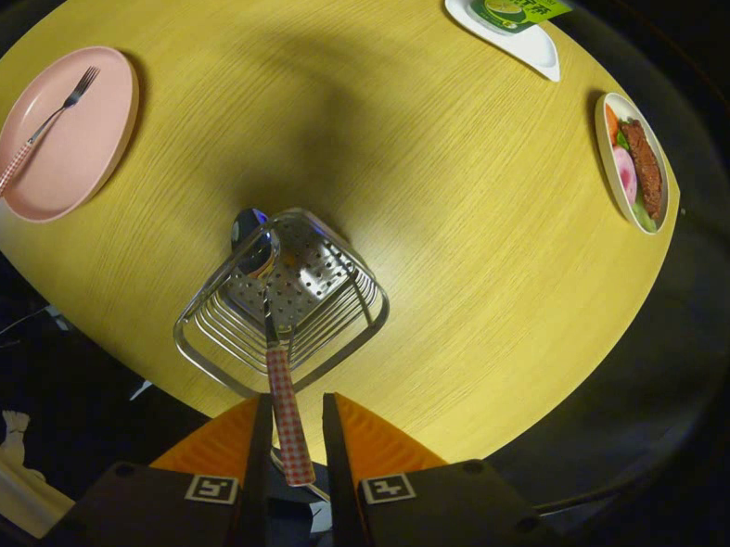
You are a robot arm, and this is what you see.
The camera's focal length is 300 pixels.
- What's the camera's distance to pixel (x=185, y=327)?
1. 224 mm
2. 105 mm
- 1.
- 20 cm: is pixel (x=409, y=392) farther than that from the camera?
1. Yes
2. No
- 1.
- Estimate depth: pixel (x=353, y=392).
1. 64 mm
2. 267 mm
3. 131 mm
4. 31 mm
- 2.
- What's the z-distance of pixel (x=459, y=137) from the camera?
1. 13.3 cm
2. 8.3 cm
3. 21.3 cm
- 3.
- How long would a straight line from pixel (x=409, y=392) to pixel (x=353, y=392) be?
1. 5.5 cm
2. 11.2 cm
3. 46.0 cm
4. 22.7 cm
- 1.
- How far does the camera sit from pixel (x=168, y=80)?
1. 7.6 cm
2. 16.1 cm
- 2.
